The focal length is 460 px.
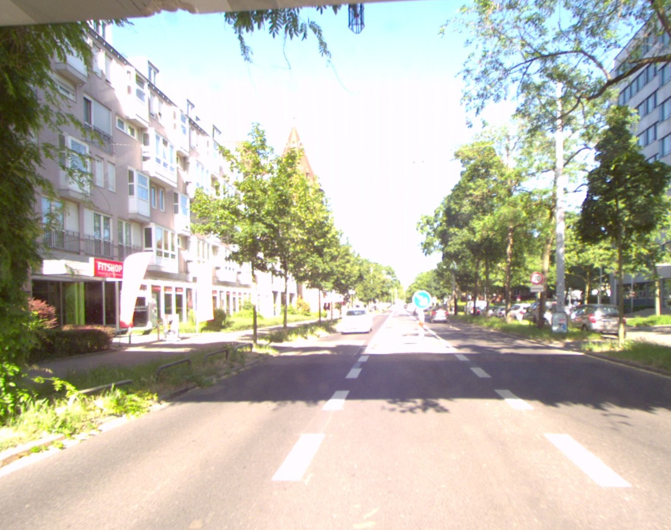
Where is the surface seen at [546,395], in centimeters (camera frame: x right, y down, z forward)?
(388, 240, 788)

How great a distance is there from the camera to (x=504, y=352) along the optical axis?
15.0 m

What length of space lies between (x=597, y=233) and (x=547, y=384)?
754cm

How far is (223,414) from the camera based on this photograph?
7.37 m

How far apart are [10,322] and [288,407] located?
159 inches

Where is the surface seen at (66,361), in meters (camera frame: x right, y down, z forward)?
(-7.37, 2.72, 12.88)

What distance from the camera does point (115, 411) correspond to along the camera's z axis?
698 centimetres

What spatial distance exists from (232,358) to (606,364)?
10337mm

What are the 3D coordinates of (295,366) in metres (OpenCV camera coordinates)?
(-1.13, 2.99, 13.12)

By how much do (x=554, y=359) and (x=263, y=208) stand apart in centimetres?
1017

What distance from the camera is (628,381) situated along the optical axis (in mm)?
9308

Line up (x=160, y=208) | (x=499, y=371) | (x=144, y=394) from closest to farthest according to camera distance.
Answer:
1. (x=144, y=394)
2. (x=499, y=371)
3. (x=160, y=208)

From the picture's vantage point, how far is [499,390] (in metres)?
8.37

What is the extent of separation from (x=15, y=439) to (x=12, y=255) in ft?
7.39

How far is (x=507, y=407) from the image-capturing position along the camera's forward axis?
7034 mm

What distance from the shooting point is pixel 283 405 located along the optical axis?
788cm

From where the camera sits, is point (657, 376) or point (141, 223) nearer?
point (657, 376)

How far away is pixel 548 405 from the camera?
23.5 ft

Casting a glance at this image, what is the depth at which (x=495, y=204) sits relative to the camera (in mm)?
33417

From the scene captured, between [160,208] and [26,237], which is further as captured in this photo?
[160,208]

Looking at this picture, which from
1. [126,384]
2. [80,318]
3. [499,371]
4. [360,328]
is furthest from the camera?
[360,328]

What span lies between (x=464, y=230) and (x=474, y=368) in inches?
930

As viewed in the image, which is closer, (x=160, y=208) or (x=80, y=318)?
(x=80, y=318)
